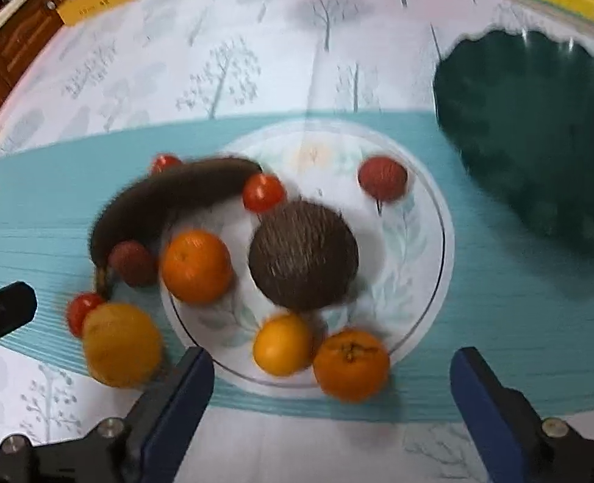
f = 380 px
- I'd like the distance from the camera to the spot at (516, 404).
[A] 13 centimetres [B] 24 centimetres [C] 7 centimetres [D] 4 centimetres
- [C] 7 centimetres
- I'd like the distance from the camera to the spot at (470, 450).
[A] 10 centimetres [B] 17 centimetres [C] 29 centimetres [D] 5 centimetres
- [B] 17 centimetres
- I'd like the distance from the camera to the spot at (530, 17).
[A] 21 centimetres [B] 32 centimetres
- [B] 32 centimetres
